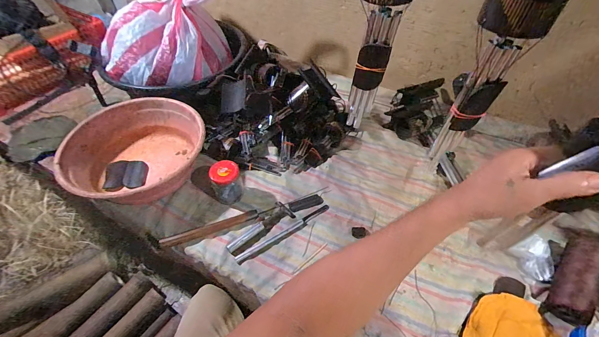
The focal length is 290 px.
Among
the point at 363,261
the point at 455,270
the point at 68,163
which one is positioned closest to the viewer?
the point at 363,261

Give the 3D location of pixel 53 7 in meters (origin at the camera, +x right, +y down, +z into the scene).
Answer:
(-0.783, -0.514, 0.926)

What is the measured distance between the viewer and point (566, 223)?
64.7 centimetres

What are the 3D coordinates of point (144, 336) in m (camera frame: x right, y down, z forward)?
(-0.489, 0.531, 0.919)

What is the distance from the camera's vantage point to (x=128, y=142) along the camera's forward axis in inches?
32.55

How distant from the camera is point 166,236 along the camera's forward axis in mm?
635

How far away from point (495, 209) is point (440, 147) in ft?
0.820

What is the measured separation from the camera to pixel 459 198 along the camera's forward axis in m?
0.323

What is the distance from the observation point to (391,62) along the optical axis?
0.866 metres

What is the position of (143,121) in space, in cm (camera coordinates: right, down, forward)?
(-44.0, -13.2, 82.0)

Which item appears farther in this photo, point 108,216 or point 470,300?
point 108,216

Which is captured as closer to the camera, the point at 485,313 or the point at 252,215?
the point at 485,313

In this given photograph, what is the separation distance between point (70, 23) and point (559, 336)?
1.419 m

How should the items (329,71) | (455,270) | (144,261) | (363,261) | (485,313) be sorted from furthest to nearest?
(144,261), (329,71), (455,270), (485,313), (363,261)

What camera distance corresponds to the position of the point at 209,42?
867 mm

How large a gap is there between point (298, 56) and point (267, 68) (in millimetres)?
295

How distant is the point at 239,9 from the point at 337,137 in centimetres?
61.5

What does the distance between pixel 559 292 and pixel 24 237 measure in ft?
4.574

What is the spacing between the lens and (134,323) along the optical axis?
0.923 meters

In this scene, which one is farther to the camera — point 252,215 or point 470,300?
point 252,215

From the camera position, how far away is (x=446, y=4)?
29.27 inches

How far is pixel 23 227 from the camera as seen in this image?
2.938ft

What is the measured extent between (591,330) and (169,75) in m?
1.025
